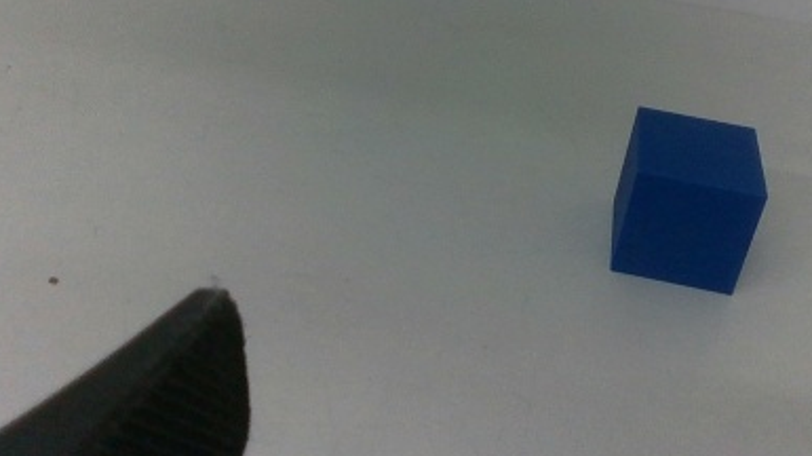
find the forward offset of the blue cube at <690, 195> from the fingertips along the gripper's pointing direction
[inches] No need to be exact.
9 inches

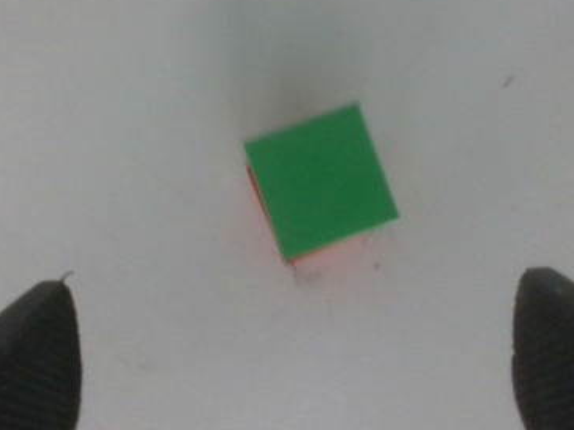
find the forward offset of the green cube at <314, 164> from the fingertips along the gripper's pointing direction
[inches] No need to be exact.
6 inches

